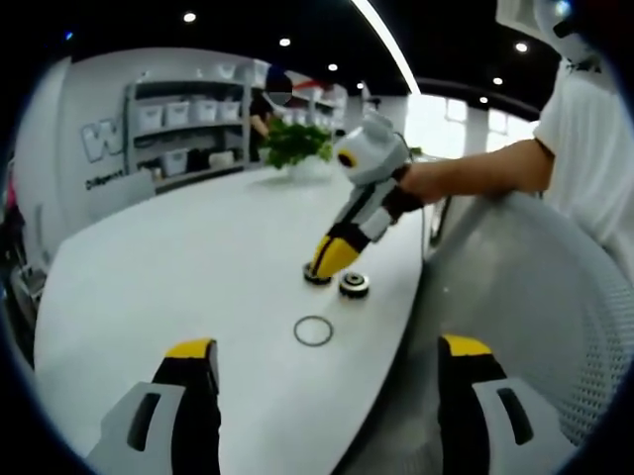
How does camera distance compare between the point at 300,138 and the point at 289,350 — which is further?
the point at 300,138

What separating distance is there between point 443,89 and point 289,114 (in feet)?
12.358

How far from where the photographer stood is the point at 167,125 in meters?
1.385

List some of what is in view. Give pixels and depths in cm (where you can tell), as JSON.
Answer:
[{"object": "ring", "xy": [312, 331]}, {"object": "wheel", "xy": [355, 284], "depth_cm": 27.6}]

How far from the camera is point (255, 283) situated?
29.9 centimetres

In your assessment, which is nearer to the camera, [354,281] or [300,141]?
[354,281]

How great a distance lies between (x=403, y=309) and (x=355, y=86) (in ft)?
18.845

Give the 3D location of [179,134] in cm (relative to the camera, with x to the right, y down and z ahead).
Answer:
(-177.7, -136.1, 190.6)

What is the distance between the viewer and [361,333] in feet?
0.737

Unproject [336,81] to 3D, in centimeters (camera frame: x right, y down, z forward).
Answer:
(30.8, -381.7, 388.8)

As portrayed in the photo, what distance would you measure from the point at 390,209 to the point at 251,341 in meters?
0.210

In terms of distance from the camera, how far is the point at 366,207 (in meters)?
0.220

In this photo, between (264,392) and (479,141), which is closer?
(264,392)

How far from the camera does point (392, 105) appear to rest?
4.229 meters

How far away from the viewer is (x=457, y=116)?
3507 mm

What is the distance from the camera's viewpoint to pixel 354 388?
164 mm

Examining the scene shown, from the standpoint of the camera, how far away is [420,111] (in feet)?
12.935

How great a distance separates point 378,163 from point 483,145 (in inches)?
208.33
